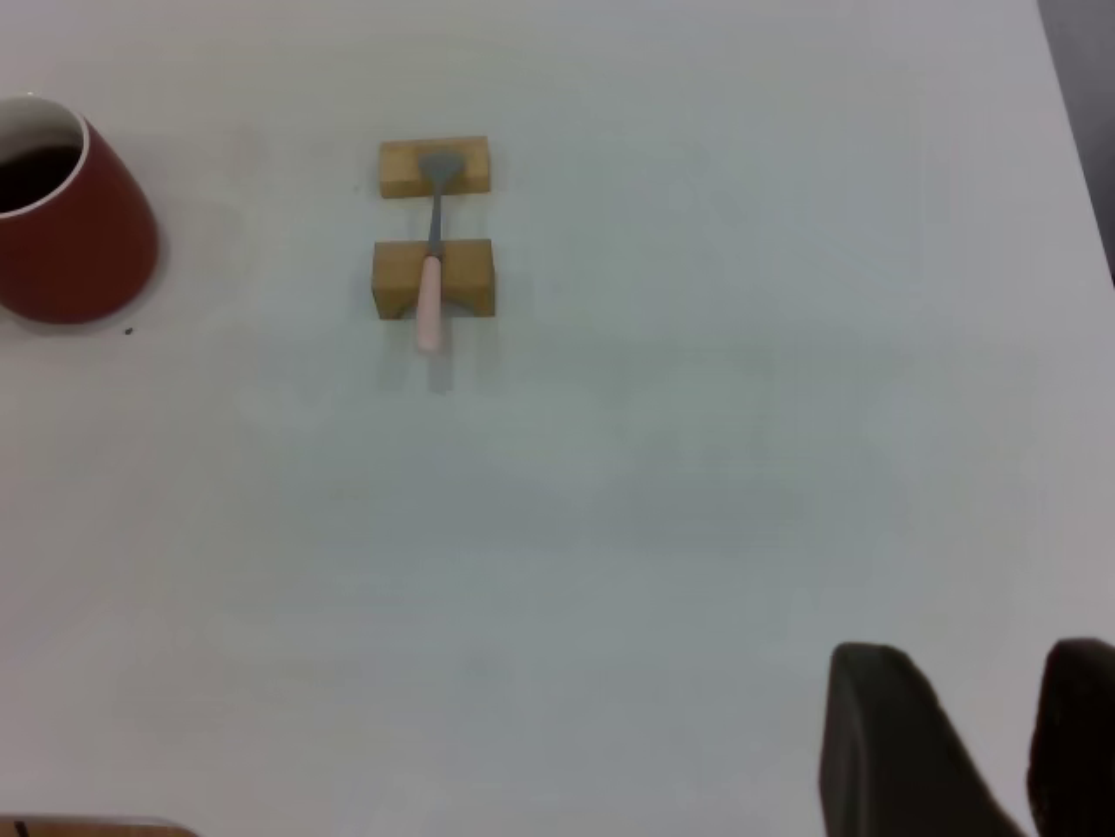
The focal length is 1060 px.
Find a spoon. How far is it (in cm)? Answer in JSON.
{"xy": [431, 264], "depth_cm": 53.6}
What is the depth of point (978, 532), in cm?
50.3
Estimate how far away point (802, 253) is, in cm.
58.0
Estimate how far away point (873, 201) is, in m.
0.597
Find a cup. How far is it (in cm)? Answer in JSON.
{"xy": [68, 225], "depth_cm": 50.6}
